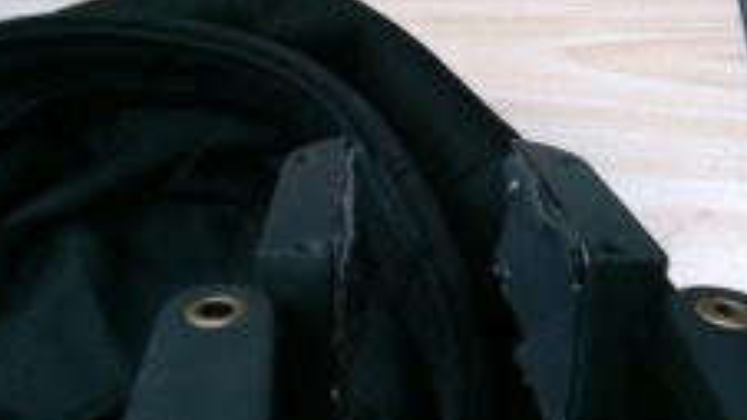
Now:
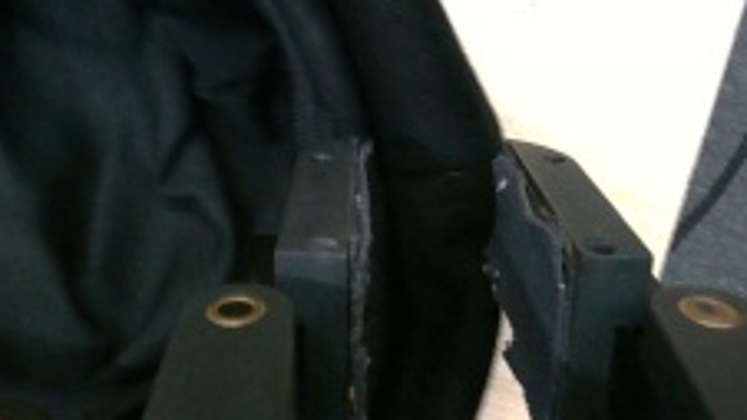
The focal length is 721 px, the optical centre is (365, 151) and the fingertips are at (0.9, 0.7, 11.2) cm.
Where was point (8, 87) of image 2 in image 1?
[119, 302]
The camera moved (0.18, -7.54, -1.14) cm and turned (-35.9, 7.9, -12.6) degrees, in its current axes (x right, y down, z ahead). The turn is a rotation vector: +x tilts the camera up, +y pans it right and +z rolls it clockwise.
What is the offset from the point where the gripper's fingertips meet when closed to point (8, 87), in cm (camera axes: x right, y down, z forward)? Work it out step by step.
In image 1: (119, 302)
Lens distortion: small
Without the rotation = (119, 302) rotated by (35.9, -7.9, 12.6) degrees = (-9, -258)
Shift in y = -258 - 87 = -345 px
Pixels from centre = -258 - 151 = -409 px
Depth = (focal length * move down - pixels from centre * move ahead) / shift = (721 * (-7.54) - (-409) * (-1.14)) / (-345) = (-5436.34 - 466.26) / (-345) = -5902.6 / (-345) = 17.1 cm
Right of the camera = (x - centre x) * depth / focal length = (8 - 365) * 17.1 / 721 = -8.5 cm
Down from the camera = (y - centre y) * depth / focal length = (87 - 151) * 17.1 / 721 = -1.5 cm
From the fingertips = (right, down, depth) - fingertips = (-8.5, -1.5, 17.1) - (0.9, 0.7, 11.2) = (-9.4, -2.2, 5.9) cm
Would the fingertips close on that exact spot? no
